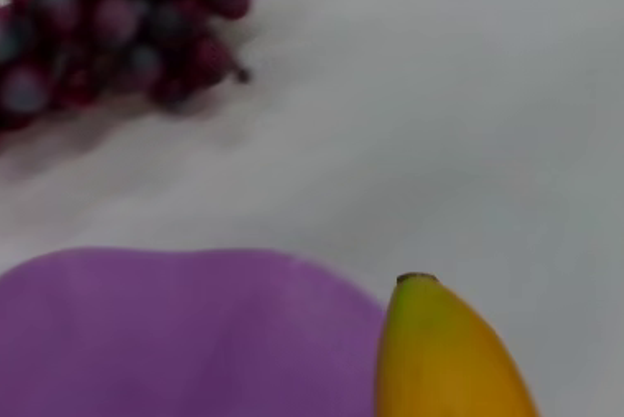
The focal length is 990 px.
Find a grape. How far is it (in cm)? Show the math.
Pixel: (116, 20)
Opposite edges: (91, 22), (139, 22)
Apparent span = 139 − 91 = 48 px
Actual span ≈ 1.7 cm
Depth = focal length × actual span ÷ apparent span = 990 × 1.7 ÷ 48 = 35.1 cm
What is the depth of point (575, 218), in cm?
38.3
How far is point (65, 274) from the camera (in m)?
0.278
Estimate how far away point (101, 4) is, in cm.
34.0
